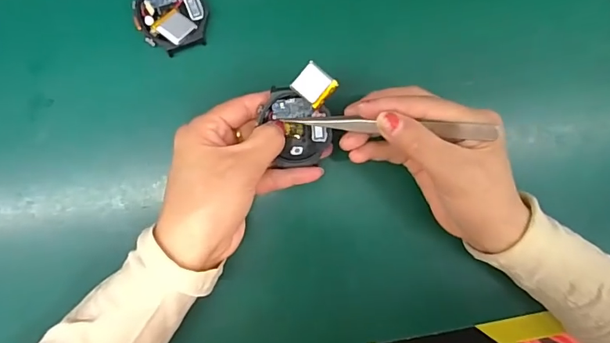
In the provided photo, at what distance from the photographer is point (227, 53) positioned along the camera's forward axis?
1.068 ft

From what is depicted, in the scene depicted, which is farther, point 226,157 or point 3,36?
point 3,36

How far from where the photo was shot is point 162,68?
0.32 meters

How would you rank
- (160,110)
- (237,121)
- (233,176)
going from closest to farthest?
(233,176), (237,121), (160,110)

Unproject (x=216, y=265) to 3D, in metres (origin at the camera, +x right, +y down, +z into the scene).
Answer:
(-0.053, 0.055, 0.271)

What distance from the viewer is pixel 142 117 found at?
1.041 ft

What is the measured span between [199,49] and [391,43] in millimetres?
147

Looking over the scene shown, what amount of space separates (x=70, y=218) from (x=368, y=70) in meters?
0.24

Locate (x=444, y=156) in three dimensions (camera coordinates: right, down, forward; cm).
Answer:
(8.1, -0.9, 25.9)

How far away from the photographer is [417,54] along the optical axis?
1.136 ft

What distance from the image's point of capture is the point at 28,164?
0.31 m

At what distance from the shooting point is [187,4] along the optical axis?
31.0 centimetres

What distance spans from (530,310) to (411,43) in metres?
0.21

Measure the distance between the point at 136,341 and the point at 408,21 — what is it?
11.37 inches

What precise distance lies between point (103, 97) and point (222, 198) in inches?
5.19

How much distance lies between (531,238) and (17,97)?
1.151 ft

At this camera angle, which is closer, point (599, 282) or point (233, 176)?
point (233, 176)

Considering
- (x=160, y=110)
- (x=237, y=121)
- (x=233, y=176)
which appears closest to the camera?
(x=233, y=176)

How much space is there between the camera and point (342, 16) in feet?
1.12

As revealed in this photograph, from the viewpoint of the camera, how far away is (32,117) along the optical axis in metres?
0.31

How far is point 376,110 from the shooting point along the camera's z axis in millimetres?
264

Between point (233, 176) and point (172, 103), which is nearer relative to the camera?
point (233, 176)

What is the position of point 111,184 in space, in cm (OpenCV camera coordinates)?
(-13.6, 0.8, 31.5)
